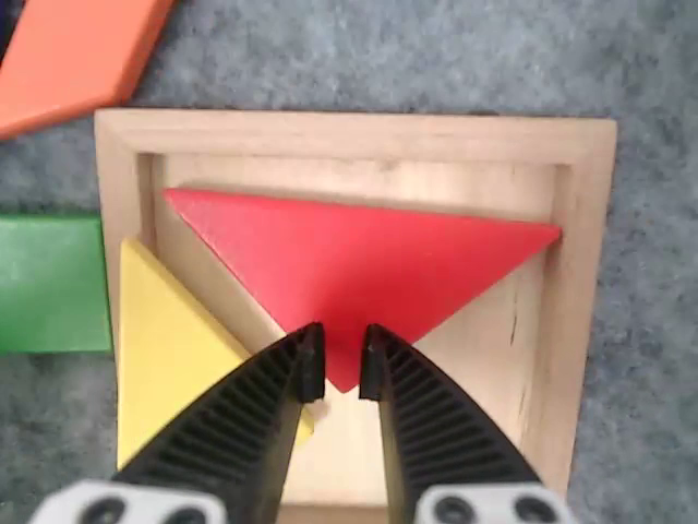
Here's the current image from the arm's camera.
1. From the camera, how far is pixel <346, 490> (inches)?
5.7 inches
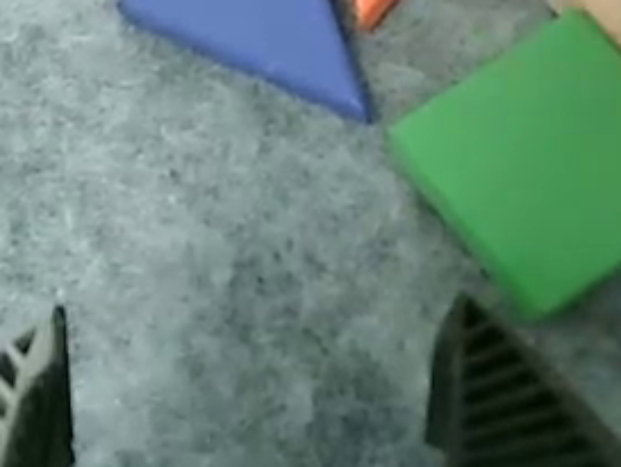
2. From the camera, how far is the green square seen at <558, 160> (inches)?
6.2 inches
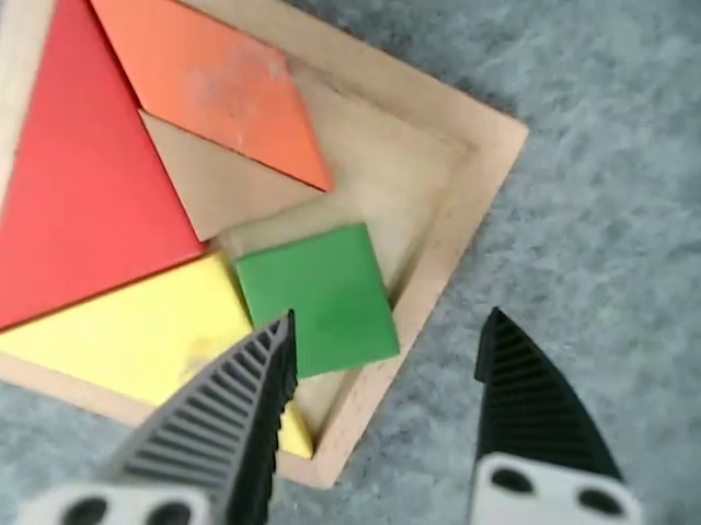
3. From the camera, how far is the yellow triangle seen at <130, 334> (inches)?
5.3 inches
